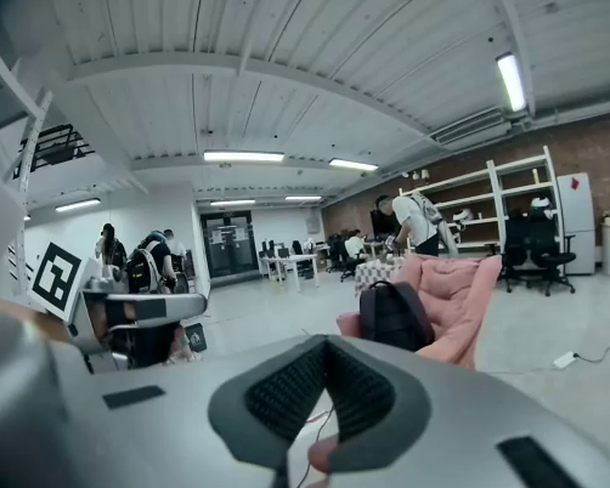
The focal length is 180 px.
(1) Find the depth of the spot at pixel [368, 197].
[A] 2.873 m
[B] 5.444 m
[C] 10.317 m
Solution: B
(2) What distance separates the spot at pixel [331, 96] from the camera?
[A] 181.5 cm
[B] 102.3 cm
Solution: A
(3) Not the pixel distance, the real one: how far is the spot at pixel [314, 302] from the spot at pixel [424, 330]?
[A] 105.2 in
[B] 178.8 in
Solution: A
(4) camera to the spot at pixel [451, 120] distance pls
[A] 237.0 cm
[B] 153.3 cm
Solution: A
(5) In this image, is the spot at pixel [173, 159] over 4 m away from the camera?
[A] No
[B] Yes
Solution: A
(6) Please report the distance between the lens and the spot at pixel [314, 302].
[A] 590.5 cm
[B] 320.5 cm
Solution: B
